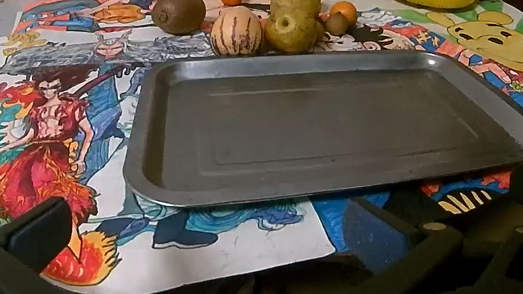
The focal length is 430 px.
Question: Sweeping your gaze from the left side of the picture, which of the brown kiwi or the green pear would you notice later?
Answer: the green pear

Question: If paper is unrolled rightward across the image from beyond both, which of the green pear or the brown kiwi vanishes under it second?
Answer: the green pear

